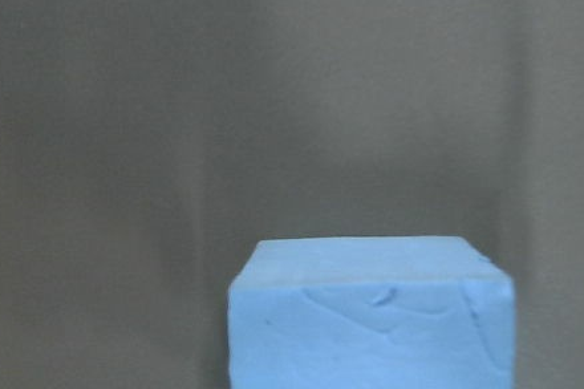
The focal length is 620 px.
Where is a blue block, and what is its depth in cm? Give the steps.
Pixel: (355, 328)
Endpoints: (228, 328), (512, 328)
Apparent size = 512 - 228 = 284 px
Actual size ≈ 6.2 cm
Depth = focal length · actual size / apparent size = 620 · 6.2 / 284 = 13.5 cm
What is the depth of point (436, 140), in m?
0.19
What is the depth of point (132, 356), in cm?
18.9
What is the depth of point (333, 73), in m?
0.19
